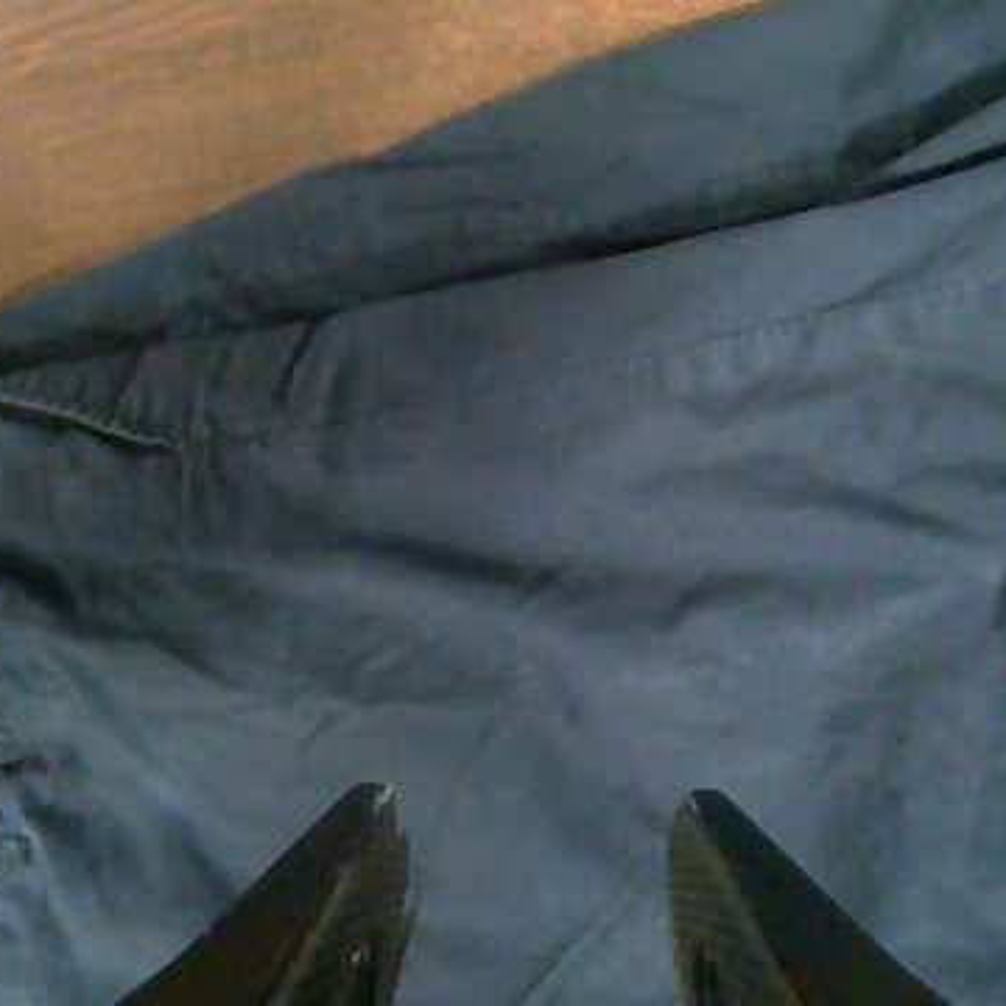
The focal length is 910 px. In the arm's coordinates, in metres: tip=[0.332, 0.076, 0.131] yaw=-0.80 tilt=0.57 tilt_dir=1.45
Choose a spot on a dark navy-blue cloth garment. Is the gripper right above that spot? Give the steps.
Dark navy-blue cloth garment: pixel (772, 431)
Spot straight below the gripper: (758, 635)
Gap right in the image ≈ 0.004 m
Gap up in the image ≈ 0.055 m
Image right, in the arm's axes = (cos(yaw), sin(yaw)) = (cos(-0.80), sin(-0.80)) = (0.697, -0.717)
Image up, in the arm's axes = (-sin(yaw), cos(yaw)) = (0.717, 0.697)
Move = gap right × image right + gap up × image up = 0.004 × (0.697, -0.717) + 0.055 × (0.717, 0.697) = (0.042, 0.035) m
Target = tip + move = (0.332, 0.076) + (0.042, 0.035) = (0.374, 0.111) m
Distance to move = √(0.042² + 0.035²) = 0.055 m
Lined up (within 0.02 m)? 0.055 ≥ 0.02, so no
